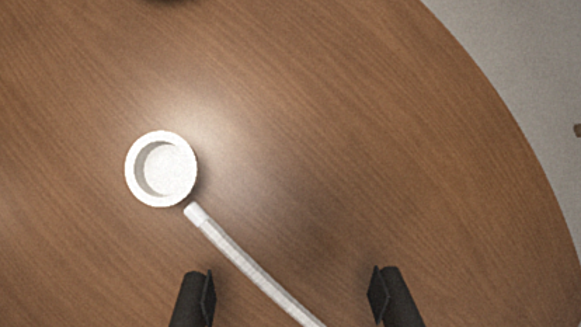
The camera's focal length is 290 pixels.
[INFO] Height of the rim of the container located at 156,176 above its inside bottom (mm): 17 millimetres
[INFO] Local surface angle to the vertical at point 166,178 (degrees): 90 deg
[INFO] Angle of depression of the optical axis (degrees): 79 deg
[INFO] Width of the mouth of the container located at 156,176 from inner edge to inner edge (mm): 29 millimetres
